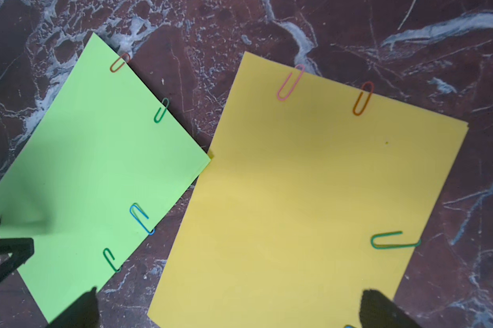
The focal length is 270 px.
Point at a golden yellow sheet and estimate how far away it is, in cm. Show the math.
Position in the image: (318, 177)
Opposite edges: (192, 196), (402, 274)
Apparent span = √((402 − 192)² + (274 − 196)²) = 224 px
Physical span ≈ 15.0 cm
Depth = focal length × physical span ÷ apparent span = 270 × 15.0 ÷ 224 = 18.1 cm
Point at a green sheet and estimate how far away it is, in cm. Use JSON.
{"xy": [99, 159], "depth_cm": 23.8}
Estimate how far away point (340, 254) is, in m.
0.178
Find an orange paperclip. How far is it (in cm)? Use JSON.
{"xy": [126, 61], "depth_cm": 23.7}
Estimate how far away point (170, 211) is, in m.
0.216
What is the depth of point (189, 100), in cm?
21.8
